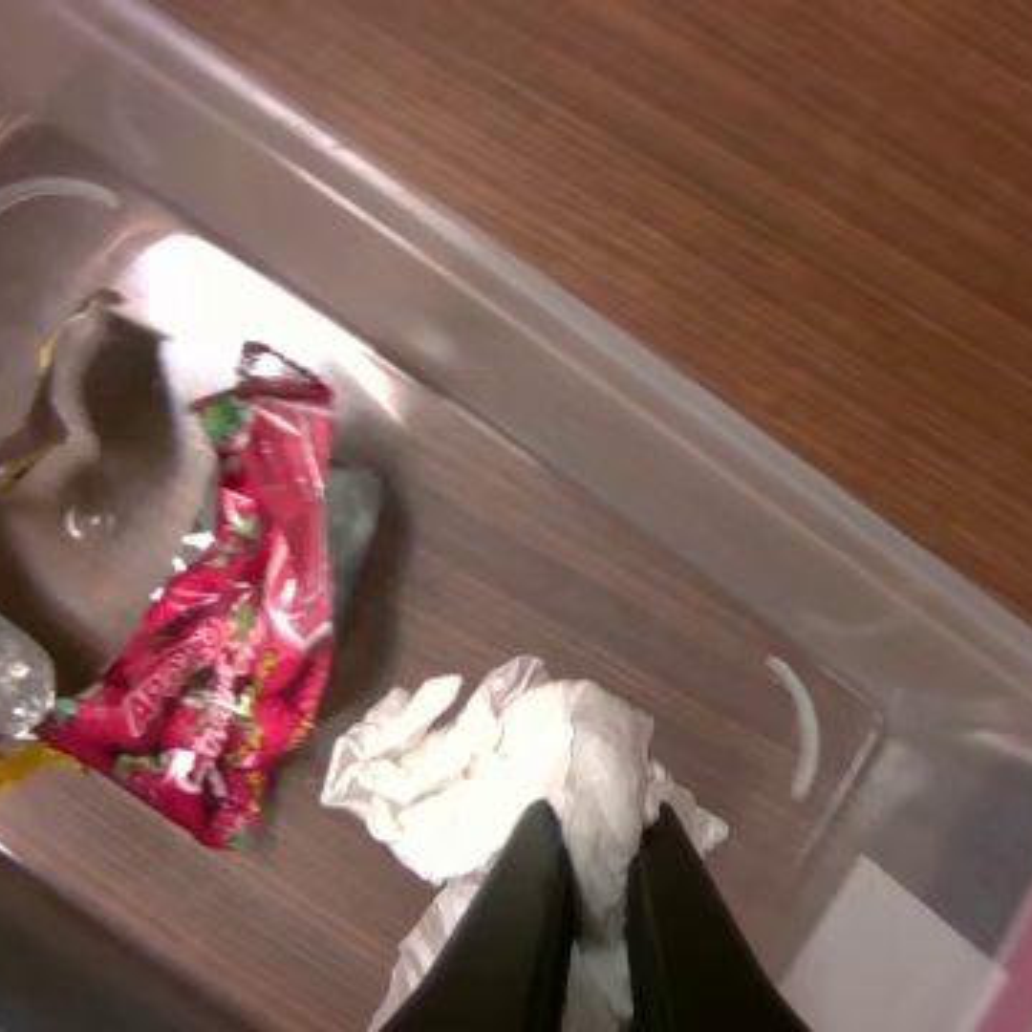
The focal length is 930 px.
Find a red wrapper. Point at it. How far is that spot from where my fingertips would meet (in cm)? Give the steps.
Where the fingertips would meet: at (598, 849), depth ≈ 9.5 cm
Red wrapper: at (190, 718), depth ≈ 22.3 cm
Ahead = object depth − fingertip depth = 22.3 − 9.5 = 12.8 cm
Right of the fingertips ≈ -9.9 cm
Down from the fingertips ≈ 1.4 cm
Straight-line distance = √(ahead² + right² + down²) = √(12.8² + (-9.9)² + 1.4²) = 16.2 cm
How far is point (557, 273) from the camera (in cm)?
26.4
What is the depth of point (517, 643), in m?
0.25
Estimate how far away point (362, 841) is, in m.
0.24
